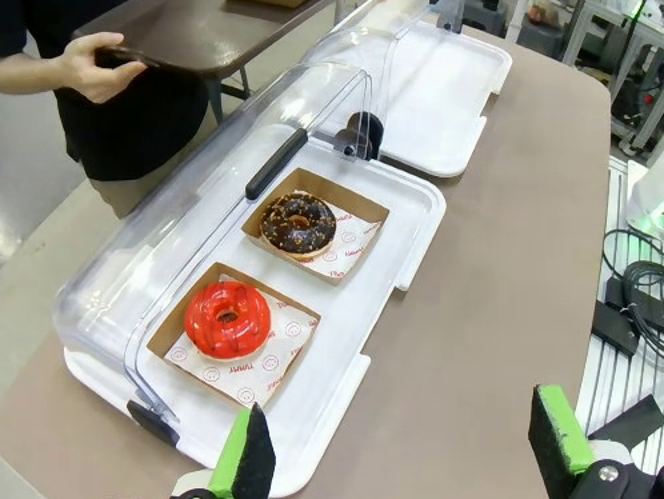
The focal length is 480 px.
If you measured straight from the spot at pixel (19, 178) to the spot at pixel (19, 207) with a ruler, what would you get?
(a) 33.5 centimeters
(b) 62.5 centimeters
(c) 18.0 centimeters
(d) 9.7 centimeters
c
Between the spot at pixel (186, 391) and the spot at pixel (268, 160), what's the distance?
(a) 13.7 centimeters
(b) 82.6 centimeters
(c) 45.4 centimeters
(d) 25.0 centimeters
d
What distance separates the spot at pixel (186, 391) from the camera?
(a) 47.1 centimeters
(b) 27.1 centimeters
a
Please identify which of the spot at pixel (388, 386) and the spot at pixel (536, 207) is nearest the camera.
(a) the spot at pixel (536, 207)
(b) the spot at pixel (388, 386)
b
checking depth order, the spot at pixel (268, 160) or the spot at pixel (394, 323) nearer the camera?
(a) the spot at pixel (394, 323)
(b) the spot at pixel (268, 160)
b
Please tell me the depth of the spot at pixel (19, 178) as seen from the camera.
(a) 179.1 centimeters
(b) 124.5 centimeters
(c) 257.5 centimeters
a
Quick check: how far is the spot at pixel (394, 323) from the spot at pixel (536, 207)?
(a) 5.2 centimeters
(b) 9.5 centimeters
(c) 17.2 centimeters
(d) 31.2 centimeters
d
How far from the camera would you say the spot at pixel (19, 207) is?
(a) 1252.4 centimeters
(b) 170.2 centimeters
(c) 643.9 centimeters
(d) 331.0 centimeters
b
